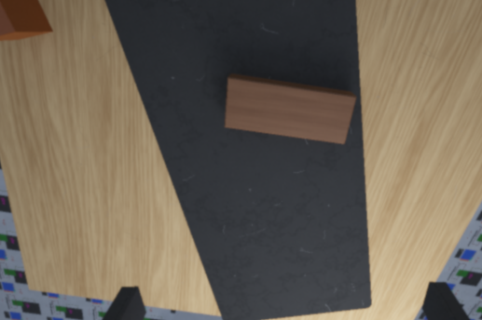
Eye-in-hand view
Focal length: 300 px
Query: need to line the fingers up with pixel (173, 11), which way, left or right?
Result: left
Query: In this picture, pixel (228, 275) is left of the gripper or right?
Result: left
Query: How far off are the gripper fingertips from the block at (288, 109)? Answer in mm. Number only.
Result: 188
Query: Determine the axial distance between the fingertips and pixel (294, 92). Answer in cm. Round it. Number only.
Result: 19
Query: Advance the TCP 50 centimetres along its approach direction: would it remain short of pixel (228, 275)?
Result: no
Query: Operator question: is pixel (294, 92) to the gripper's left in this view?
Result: no
